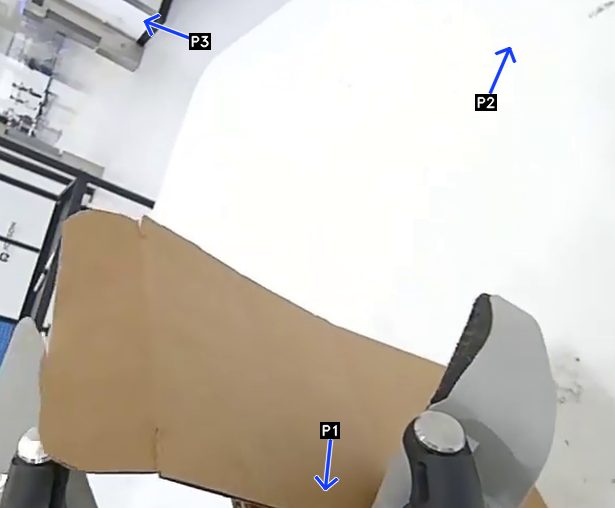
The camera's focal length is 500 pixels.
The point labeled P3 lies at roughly 4109 mm from the camera.
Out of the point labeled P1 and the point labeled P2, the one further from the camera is the point labeled P2.
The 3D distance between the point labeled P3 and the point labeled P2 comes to 4461 mm.
